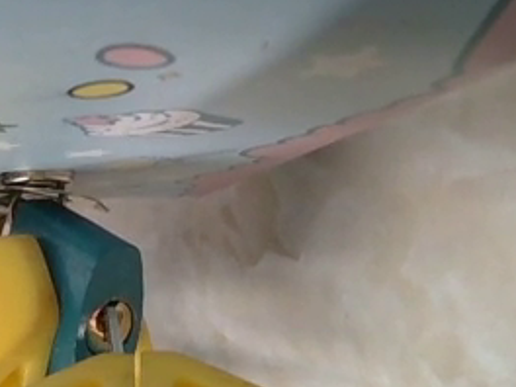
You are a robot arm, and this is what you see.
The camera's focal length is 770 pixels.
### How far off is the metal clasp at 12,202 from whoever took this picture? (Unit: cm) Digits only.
12.7

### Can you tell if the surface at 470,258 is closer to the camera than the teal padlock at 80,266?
no

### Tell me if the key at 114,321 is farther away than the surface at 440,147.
no

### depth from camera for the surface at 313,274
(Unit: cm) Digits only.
20.7

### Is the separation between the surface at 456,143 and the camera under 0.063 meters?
no

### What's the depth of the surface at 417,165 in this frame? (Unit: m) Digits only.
0.163

